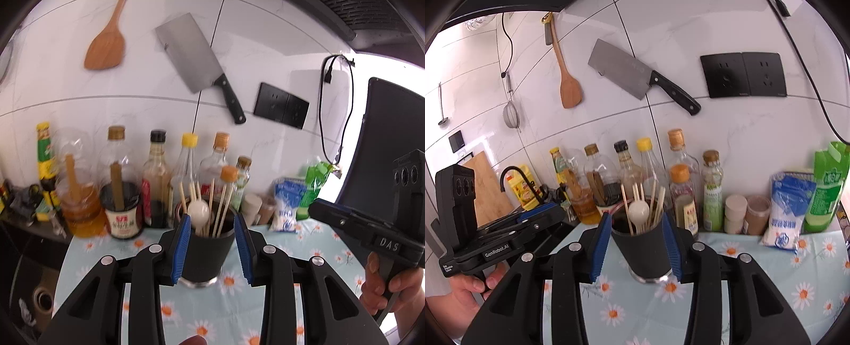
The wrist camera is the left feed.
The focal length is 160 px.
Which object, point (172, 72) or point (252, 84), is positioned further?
point (252, 84)

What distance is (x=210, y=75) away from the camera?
29.6 cm

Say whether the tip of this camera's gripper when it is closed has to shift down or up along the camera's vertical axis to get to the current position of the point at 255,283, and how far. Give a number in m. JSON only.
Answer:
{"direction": "down", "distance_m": 0.018}

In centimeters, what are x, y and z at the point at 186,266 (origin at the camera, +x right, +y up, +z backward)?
(-4.8, -15.6, -25.6)

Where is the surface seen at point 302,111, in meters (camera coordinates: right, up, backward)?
(0.254, 0.188, -0.391)

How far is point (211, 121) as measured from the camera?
14.30 inches

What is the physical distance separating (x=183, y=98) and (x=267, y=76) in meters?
0.21

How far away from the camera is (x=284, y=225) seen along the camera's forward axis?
0.46 m

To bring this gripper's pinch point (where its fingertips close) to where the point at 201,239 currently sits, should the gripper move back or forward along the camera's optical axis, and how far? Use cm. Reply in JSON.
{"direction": "forward", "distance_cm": 8.2}

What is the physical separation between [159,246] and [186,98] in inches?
12.65

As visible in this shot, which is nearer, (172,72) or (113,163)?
(113,163)

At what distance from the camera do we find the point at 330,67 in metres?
0.32

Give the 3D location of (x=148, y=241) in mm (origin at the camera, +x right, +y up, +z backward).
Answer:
(-157, -155, -356)

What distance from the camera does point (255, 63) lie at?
0.31 meters

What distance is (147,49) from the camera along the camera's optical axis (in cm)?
24.3

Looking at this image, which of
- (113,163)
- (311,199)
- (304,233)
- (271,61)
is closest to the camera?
(113,163)

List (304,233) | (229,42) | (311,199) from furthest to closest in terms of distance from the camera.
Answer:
(311,199)
(304,233)
(229,42)

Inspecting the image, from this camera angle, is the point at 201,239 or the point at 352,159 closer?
the point at 201,239

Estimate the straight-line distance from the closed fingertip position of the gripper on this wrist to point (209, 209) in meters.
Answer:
0.16

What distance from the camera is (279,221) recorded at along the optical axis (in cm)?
46.1

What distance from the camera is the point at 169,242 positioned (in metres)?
0.09

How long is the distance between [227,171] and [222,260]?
171mm

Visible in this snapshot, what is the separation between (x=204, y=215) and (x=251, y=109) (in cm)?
27.0

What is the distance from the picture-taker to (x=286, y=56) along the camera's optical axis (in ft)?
1.01

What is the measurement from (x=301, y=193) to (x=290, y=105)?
28.4 centimetres

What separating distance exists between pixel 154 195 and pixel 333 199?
2.511 ft

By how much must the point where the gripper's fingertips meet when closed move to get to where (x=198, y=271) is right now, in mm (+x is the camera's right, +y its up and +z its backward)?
(-26, -130, -125)
